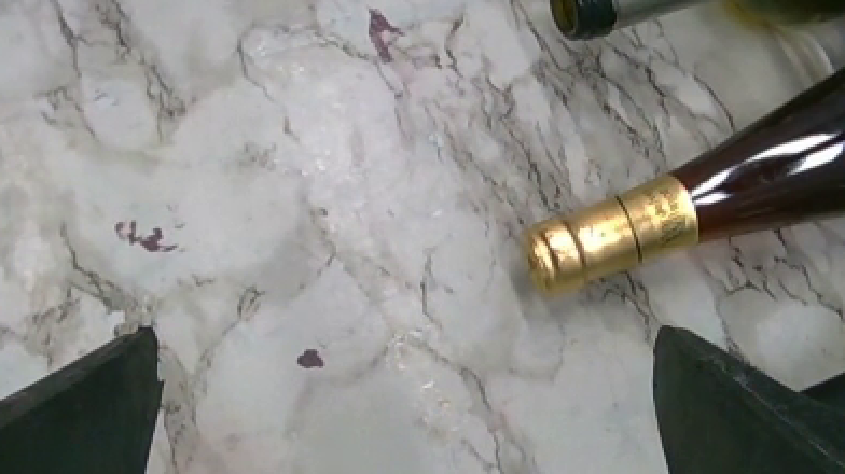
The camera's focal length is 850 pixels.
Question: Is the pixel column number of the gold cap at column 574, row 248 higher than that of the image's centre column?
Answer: yes

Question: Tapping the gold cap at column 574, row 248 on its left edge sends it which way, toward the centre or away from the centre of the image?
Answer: away from the centre

